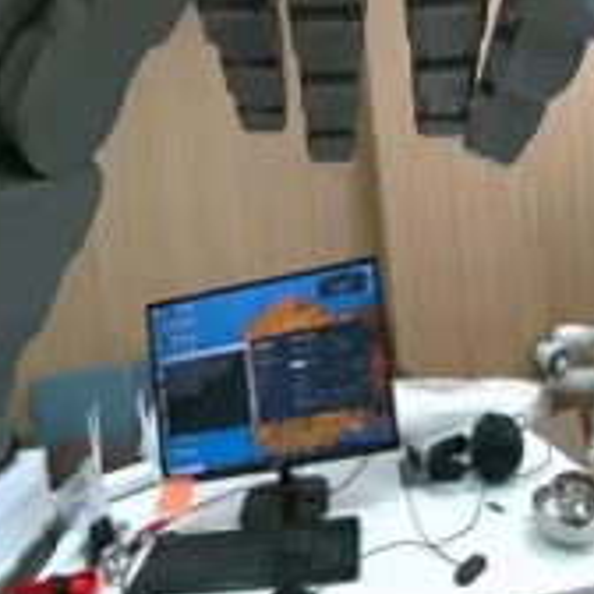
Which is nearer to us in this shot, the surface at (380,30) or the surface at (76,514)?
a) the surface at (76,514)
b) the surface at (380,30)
a

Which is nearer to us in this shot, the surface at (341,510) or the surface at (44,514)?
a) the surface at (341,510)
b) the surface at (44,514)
a

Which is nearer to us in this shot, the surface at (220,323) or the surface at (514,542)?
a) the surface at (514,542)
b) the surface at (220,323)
a

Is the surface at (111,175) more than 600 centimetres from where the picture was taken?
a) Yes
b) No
b

